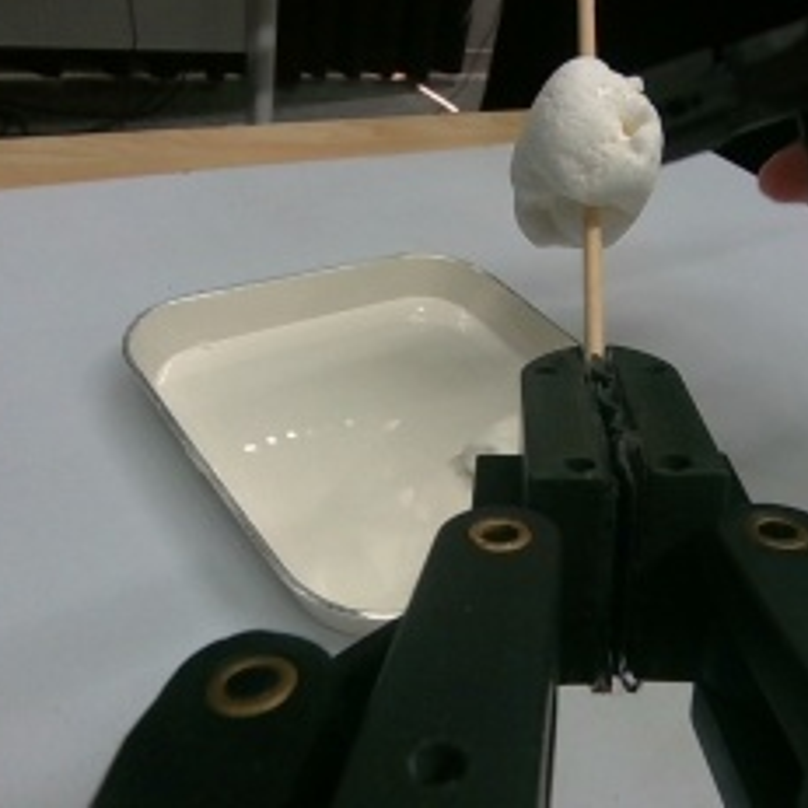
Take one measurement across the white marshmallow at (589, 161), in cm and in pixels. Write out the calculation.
Real size ≈ 1.7 cm
Edges: (524, 133), (652, 188)
Apparent size = √((652 − 524)² + (188 − 133)²) = 139 px
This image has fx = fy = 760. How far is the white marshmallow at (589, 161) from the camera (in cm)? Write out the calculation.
Depth = focal length × real size ÷ apparent size = 760 × 1.7 ÷ 139 = 9.3 cm
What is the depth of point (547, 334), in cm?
30.7
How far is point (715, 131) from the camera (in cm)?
19.7
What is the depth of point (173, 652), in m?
0.184
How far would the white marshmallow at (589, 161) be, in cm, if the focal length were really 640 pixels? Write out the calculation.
Depth = focal length × real size ÷ apparent size = 640 × 1.7 ÷ 139 = 7.8 cm
